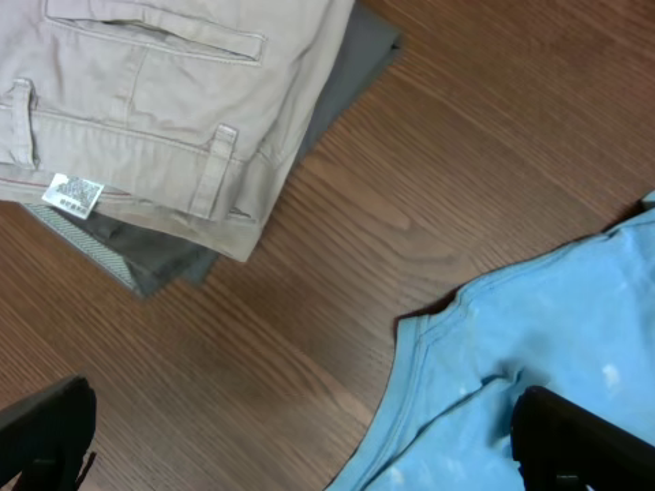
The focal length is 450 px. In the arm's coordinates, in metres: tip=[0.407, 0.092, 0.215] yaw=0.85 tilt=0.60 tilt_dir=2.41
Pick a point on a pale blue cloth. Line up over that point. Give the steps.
Pale blue cloth: at (603, 322)
Where the gripper would land: (304, 338)
Offset right in the picture ≈ 0.209 m
Offset up in the picture ≈ 0.013 m
Picture right, in the arm's axes = (cos(yaw), sin(yaw)) = (cos(0.85), sin(0.85)) = (0.660, 0.751)
Picture up, in the arm's axes = (-sin(yaw), cos(yaw)) = (-0.751, 0.660)
Move = offset right * picture right + offset up * picture up = 0.209 * (0.660, 0.751) + 0.013 * (-0.751, 0.660) = (0.128, 0.166) m
New position = tip + move = (0.407, 0.092) + (0.128, 0.166) = (0.535, 0.258) m
Length of the move = sqrt(0.128^2 + 0.166^2) = 0.210 m
Already lined up (within 0.02 m)? 0.210 >= 0.02, so no
